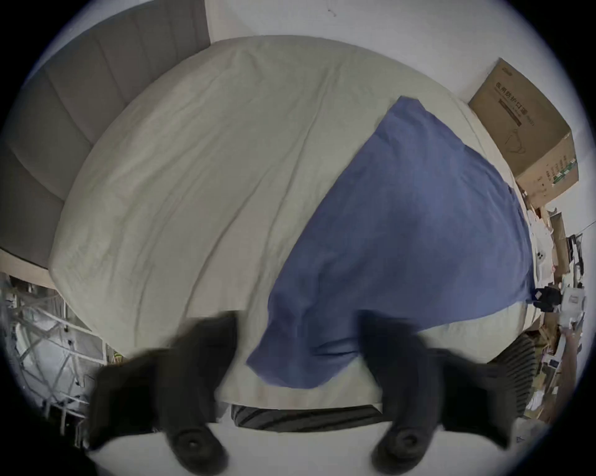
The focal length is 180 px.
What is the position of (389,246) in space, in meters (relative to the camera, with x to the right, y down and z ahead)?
(0.095, 0.008, 0.168)

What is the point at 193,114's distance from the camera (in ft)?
0.668

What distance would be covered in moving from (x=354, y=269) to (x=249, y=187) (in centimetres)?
13.0

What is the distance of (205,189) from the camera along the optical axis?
165 mm

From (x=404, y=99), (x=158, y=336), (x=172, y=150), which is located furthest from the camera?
(x=404, y=99)

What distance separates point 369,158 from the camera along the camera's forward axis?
0.639 feet

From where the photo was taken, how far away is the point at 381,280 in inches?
6.20

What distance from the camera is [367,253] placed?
163 millimetres

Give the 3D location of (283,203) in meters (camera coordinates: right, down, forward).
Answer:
(-0.014, -0.034, 0.166)

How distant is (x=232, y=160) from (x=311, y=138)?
0.097 meters

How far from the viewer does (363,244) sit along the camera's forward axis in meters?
0.164

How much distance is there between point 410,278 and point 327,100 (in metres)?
0.285

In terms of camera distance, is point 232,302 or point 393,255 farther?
point 393,255

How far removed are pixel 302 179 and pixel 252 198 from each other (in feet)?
0.182

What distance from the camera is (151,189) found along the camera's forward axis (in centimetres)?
16.0

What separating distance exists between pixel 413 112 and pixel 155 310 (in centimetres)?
50.5

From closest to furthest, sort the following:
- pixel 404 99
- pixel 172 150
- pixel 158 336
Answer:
1. pixel 158 336
2. pixel 172 150
3. pixel 404 99

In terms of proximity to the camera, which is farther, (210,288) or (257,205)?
(257,205)

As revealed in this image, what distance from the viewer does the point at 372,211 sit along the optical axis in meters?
0.174

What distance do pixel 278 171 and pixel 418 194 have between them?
17.5 centimetres

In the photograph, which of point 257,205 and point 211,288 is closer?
point 211,288

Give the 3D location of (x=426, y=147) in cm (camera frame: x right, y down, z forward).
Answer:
(21.3, -15.1, 21.7)

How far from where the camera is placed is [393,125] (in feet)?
0.741
